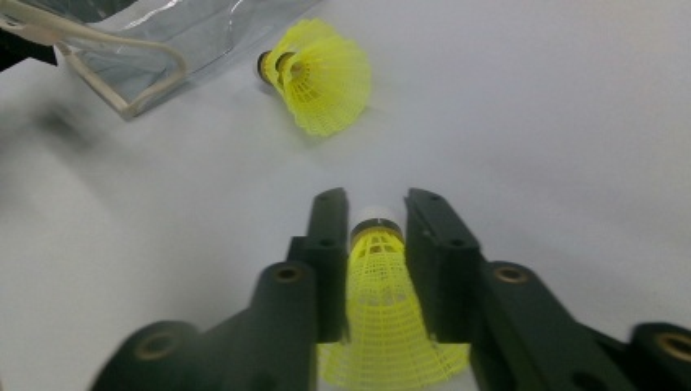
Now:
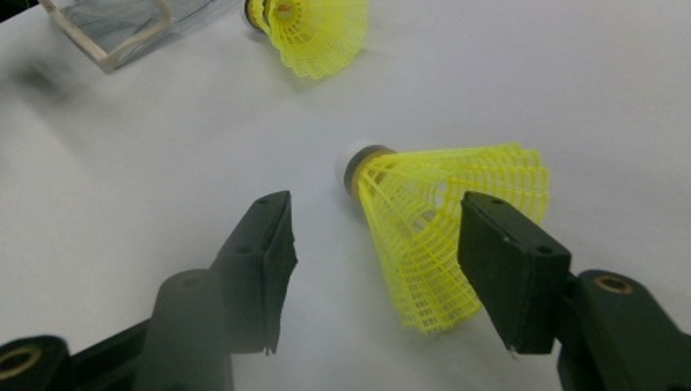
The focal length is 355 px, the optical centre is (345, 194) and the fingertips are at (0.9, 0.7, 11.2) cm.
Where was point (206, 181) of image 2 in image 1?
[225, 230]
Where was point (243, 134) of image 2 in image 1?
[259, 186]
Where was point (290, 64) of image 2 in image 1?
[303, 124]
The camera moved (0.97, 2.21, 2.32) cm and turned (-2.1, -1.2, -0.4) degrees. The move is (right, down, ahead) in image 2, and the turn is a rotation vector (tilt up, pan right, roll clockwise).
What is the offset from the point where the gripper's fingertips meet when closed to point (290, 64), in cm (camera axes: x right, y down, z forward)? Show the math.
Same point in image 1: (303, 124)
Lens distortion: small
With the camera's turn undone = (303, 124) rotated by (2.1, 1.2, 0.4) degrees = (311, 110)
Disparity in y = 110 - 64 = 46 px
Pixels from centre = 110 - 194 = -84 px
Depth = (focal length * move down - pixels from centre * move ahead) / disparity = (355 * 2.21 - (-84) * 2.32) / 46 = (784.55 - (-194.88)) / 46 = 979.43 / 46 = 21.3 cm
Right of the camera = (x - centre x) * depth / focal length = (290 - 345) * 21.3 / 355 = -3.3 cm
Down from the camera = (y - centre y) * depth / focal length = (64 - 194) * 21.3 / 355 = -7.8 cm
From the fingertips = (right, down, depth) - fingertips = (-3.3, -7.8, 21.3) - (0.9, 0.7, 11.2) = (-4.2, -8.5, 10.1) cm
Would closing now pinch that exact spot? no
